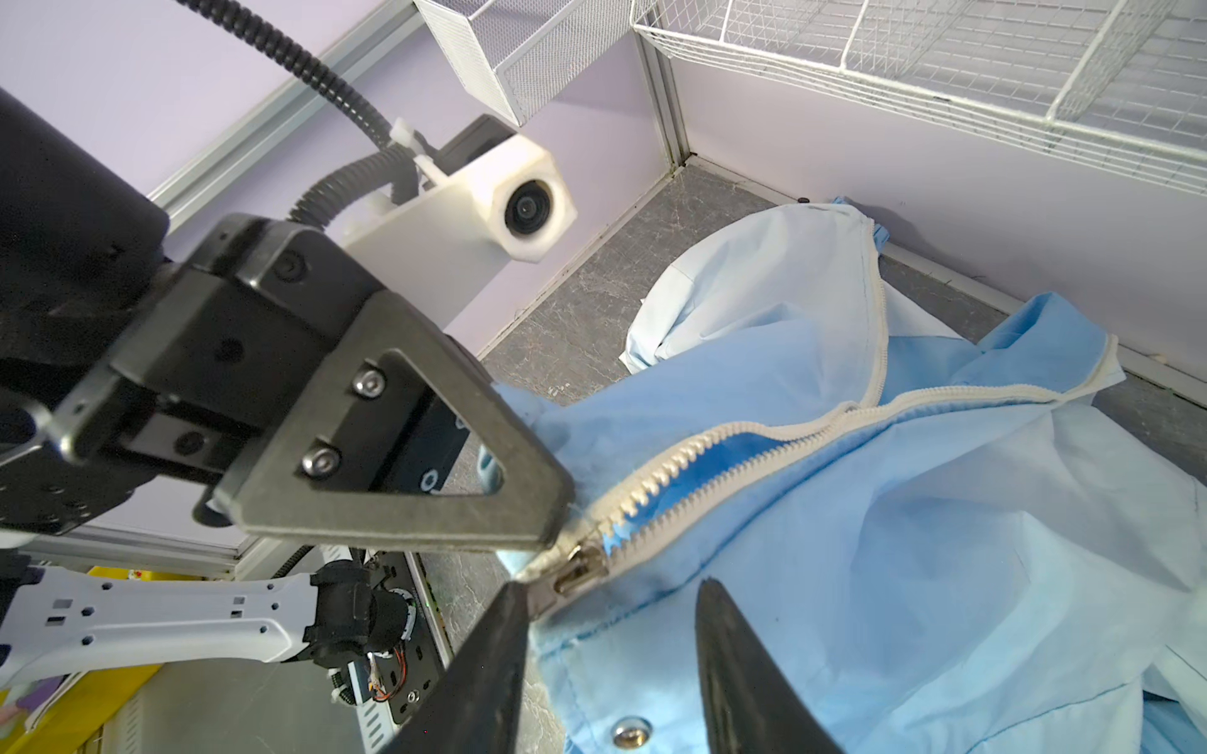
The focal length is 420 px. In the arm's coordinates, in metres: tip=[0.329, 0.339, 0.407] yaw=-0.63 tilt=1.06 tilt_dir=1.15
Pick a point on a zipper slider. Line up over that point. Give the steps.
Zipper slider: at (584, 567)
Spot straight below the gripper: (607, 605)
Error right in the image ≈ -0.004 m
Error up in the image ≈ 0.007 m
Image right, in the arm's axes = (cos(yaw), sin(yaw)) = (cos(-0.63), sin(-0.63)) = (0.808, -0.589)
Image up, in the arm's axes = (-sin(yaw), cos(yaw)) = (0.589, 0.808)
Move = error right · image right + error up · image up = -0.004 · (0.808, -0.589) + 0.007 · (0.589, 0.808) = (0.001, 0.008) m
Target = tip + move = (0.329, 0.339) + (0.001, 0.008) = (0.330, 0.347) m
Length of the move = √(0.001² + 0.008²) = 0.008 m
Lined up already (within 0.02 m)? 0.008 < 0.02, so yes
